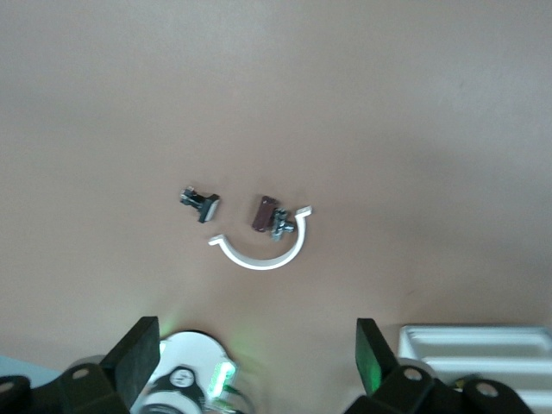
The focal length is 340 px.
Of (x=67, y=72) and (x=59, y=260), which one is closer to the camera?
(x=67, y=72)

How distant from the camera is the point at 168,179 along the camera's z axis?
1.990 feet

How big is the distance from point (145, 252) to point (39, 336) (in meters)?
0.38

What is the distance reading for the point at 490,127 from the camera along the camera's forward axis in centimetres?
52.9

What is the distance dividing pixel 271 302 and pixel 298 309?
0.06 metres

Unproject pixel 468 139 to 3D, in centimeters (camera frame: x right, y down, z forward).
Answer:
(30.9, -11.6, 53.9)

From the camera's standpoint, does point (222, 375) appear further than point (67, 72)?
Yes

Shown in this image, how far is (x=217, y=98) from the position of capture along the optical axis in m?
0.55

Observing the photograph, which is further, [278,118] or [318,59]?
[278,118]

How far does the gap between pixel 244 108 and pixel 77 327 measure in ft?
2.08

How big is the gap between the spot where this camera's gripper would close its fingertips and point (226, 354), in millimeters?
656

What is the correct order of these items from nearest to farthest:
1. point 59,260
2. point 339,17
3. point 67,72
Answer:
point 339,17, point 67,72, point 59,260

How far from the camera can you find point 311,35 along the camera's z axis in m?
0.50

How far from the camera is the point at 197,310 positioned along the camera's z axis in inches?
28.18

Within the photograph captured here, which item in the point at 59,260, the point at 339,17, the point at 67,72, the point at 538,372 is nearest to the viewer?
the point at 339,17

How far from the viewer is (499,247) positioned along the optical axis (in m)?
0.61

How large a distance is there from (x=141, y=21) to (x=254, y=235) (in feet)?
1.30

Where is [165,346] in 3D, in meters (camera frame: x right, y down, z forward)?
(-0.248, 0.296, 0.726)

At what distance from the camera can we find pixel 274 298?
68.8 centimetres

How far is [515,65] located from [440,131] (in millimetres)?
135

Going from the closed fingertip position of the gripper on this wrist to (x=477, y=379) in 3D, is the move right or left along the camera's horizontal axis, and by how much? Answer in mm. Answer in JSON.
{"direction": "right", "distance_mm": 71}

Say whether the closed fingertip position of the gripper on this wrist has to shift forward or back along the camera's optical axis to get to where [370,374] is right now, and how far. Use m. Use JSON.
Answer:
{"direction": "back", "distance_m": 0.037}

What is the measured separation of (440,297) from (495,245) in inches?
5.63

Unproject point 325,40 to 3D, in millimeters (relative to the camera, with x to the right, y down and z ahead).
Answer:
(71, -256, 501)

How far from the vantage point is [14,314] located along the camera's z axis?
760 mm

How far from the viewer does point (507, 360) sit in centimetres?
59.3

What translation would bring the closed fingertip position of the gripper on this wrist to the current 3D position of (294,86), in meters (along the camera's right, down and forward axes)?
(0.035, -0.259, 0.366)
